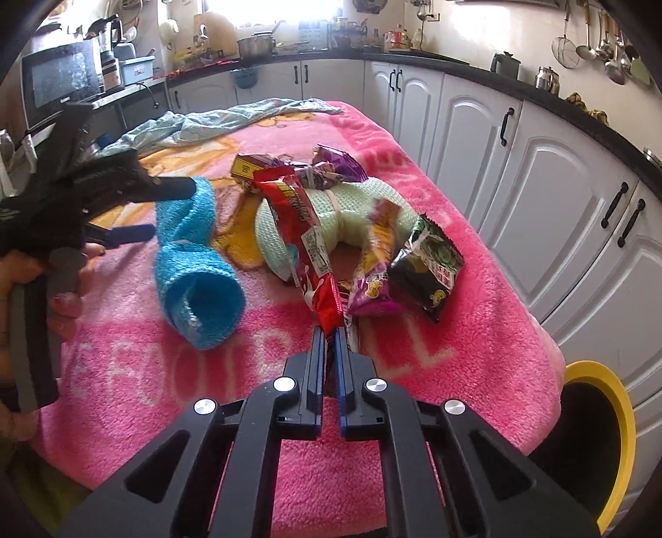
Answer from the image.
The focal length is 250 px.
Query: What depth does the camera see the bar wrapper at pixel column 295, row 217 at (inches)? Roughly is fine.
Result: ~5in
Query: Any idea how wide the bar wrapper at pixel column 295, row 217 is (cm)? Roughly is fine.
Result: ~2cm
